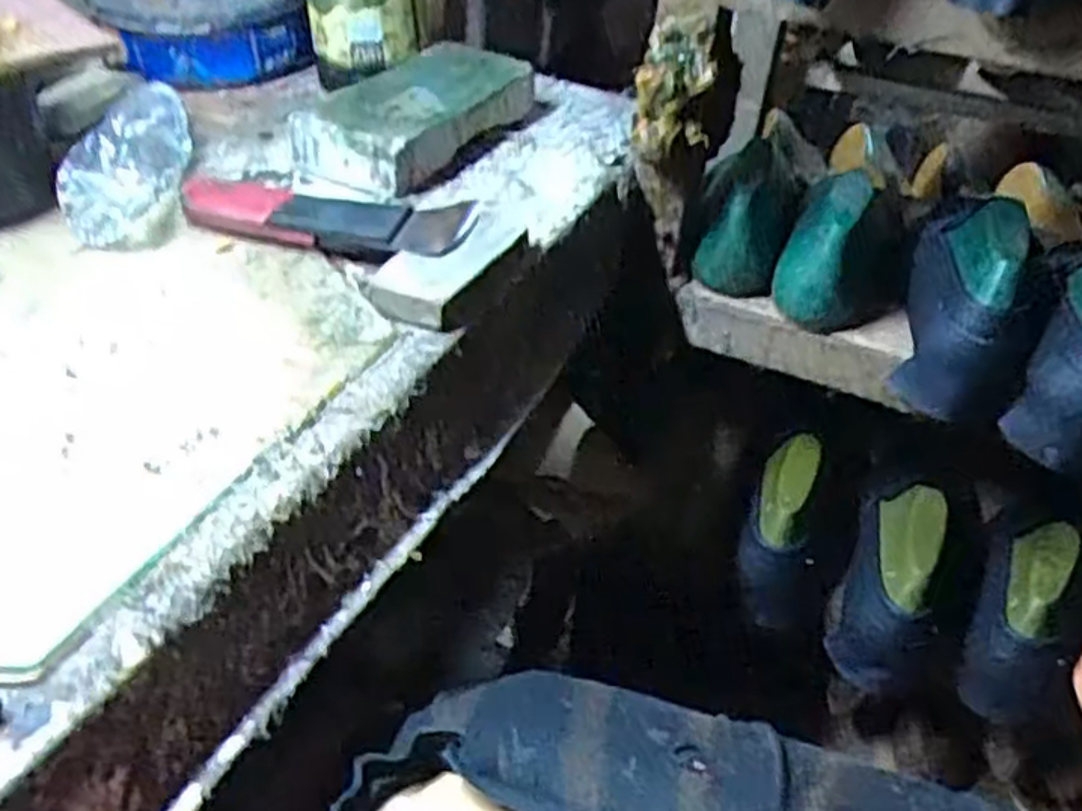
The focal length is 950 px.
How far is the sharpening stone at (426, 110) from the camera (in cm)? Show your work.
Opposite edges: (298, 171), (530, 63)
Physical span: about 18.5 cm
Span in the image = sqrt((530 - 298)^2 + (171 - 63)^2) = 256 px
Depth = focal length * physical span / span in the image = 950 * 18.5 / 256 = 68.7 cm
